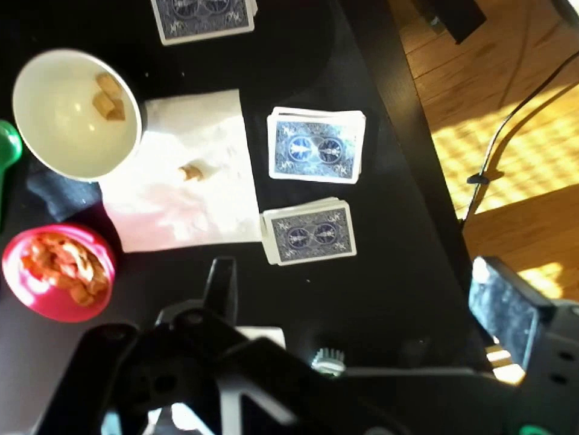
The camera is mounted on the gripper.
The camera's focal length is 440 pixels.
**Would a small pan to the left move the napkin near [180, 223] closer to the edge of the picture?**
No.

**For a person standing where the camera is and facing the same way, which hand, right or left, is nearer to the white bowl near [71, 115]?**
Left.

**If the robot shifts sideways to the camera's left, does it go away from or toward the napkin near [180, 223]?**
Toward.

